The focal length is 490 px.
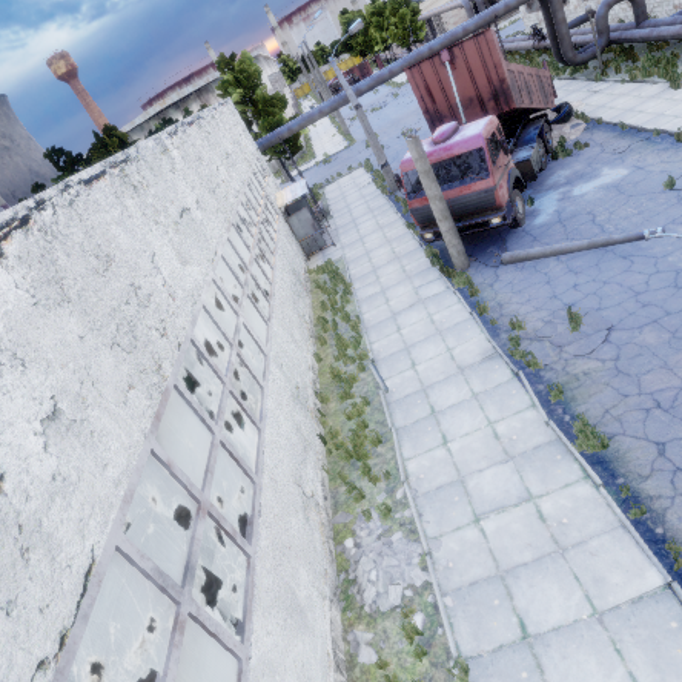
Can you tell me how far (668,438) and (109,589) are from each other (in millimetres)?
11574

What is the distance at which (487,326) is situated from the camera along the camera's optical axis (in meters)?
13.2

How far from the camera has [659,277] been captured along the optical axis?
38.2ft

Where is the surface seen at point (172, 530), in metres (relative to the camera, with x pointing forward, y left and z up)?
(12.43, 4.22, -4.68)

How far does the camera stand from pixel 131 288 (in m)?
6.83

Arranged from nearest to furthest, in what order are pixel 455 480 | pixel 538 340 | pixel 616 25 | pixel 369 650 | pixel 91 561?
pixel 91 561, pixel 369 650, pixel 455 480, pixel 538 340, pixel 616 25

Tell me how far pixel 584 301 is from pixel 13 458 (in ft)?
39.5

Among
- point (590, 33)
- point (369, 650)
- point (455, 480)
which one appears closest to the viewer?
point (369, 650)

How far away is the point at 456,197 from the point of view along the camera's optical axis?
49.3 feet

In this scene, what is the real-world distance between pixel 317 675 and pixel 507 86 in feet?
54.8

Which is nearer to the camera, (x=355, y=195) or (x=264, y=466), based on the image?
(x=264, y=466)

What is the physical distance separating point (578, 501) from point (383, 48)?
76234 mm

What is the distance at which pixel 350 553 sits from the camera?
31.6 ft

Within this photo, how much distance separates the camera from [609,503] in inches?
317

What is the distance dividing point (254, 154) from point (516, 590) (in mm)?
20930

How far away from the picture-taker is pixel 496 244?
1631 cm

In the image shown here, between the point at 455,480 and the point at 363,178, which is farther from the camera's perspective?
the point at 363,178

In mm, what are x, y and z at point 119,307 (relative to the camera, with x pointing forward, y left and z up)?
(6319, 2920, 453)

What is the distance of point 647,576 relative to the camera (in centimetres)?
712

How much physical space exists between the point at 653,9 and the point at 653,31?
8.05 meters

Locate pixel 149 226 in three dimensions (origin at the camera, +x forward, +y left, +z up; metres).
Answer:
(8.29, 3.33, 2.01)

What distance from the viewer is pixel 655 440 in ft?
28.4

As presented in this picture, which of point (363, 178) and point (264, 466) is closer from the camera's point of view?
point (264, 466)
